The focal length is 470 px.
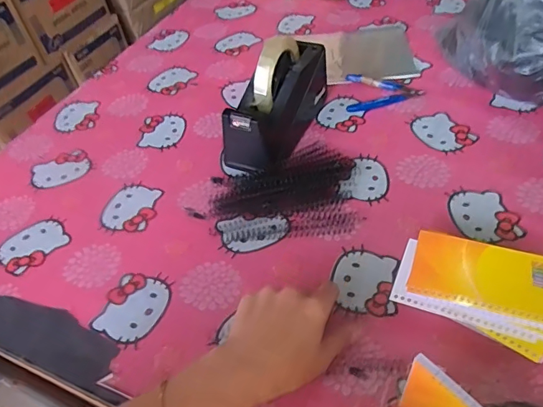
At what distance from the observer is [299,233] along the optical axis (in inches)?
22.02

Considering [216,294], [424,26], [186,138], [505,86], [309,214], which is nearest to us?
[216,294]

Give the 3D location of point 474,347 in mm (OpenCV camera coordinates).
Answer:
(194, 138, 440)

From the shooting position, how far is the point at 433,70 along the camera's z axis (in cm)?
76.6

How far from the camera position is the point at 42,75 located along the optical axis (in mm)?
2008

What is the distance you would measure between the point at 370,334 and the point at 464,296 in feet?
0.318

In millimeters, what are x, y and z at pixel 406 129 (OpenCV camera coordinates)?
(195, -108, 670)

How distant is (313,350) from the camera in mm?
398

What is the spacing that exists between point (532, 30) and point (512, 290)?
0.349m

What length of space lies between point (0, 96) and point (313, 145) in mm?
1666

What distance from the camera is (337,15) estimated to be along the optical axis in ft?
3.083

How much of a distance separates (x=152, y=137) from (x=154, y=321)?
333mm

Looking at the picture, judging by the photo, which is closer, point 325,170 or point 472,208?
point 472,208

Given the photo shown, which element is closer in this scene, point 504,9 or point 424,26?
point 504,9

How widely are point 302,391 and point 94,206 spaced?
372 mm

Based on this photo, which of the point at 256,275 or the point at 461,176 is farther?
the point at 461,176

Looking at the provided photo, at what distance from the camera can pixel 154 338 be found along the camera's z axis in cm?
48.6

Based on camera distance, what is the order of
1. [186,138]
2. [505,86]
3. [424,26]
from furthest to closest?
[424,26], [186,138], [505,86]

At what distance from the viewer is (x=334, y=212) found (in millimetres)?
574

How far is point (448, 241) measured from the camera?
1.559 ft

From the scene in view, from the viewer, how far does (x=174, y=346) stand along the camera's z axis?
471 millimetres

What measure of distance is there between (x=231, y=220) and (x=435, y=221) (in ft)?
0.803

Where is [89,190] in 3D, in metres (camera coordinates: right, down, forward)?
(-0.252, -0.019, 0.661)
